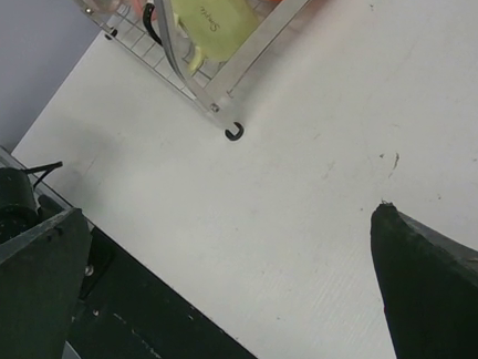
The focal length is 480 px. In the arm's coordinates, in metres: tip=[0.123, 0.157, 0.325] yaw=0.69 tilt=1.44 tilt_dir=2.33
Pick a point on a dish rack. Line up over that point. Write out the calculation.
Dish rack: at (212, 88)
Going straight down, the gripper lands at: (415, 357)
Offset right in the image ≈ -0.156 m
Offset up in the image ≈ 0.290 m
Image right, in the arm's axes = (cos(yaw), sin(yaw)) = (cos(0.69), sin(0.69)) = (0.771, 0.637)
Image up, in the arm's axes = (-sin(yaw), cos(yaw)) = (-0.637, 0.771)
Move = offset right * image right + offset up * image up = -0.156 * (0.771, 0.637) + 0.290 * (-0.637, 0.771) = (-0.305, 0.124) m
Target = tip + move = (0.123, 0.157) + (-0.305, 0.124) = (-0.182, 0.281) m
Distance to move = sqrt((-0.305)^2 + 0.124^2) = 0.329 m
Lined up before moving (within 0.02 m)? 0.329 >= 0.02, so no
